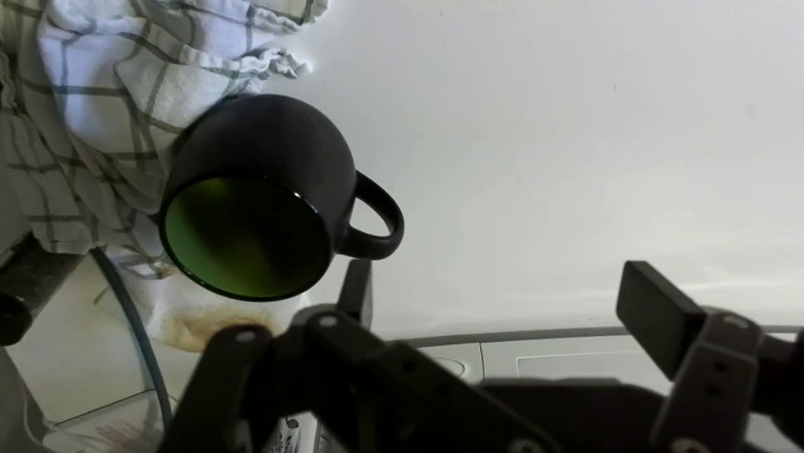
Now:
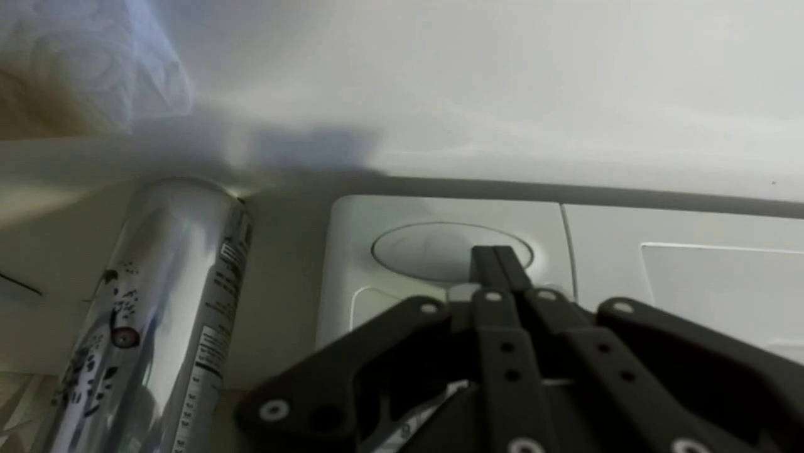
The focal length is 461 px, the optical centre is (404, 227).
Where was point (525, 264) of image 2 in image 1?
[462, 373]
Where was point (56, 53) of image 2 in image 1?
[272, 313]
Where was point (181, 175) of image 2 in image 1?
hidden
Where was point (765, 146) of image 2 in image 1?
[569, 304]
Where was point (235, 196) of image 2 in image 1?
hidden
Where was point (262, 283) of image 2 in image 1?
hidden
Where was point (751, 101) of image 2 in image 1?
[545, 288]
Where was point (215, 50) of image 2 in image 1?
[324, 301]
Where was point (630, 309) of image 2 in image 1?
on the gripper
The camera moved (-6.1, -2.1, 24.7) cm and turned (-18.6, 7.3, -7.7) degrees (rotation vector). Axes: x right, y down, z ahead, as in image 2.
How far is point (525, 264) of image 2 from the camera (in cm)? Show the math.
Match in image 1: (462, 373)
Lens distortion: small
Corrected for the turn = (462, 373) rotated by (18.6, -7.3, 7.7) degrees = (392, 221)
Disparity in x = 392 - 525 = -133 px
Pixels from centre = 392 - 404 = -12 px
Depth = (focal length * move right - pixels from centre * move ahead) / disparity = (461 * (-6.1) - (-12) * 24.7) / (-133) = (-2812.1 - (-296.4)) / (-133) = -2515.7 / (-133) = 18.9 cm
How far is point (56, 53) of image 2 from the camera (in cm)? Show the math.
Match in image 1: (272, 313)
Lens distortion: small
Corrected for the turn = (272, 313) rotated by (18.6, -7.3, 7.7) degrees = (205, 139)
Disparity in x = 205 - 56 = 149 px
Pixels from centre = 205 - 404 = -199 px
Depth = (focal length * move right - pixels from centre * move ahead) / disparity = (461 * (-6.1) - (-199) * 24.7) / 149 = (-2812.1 - (-4915.3)) / 149 = 2103.2 / 149 = 14.1 cm
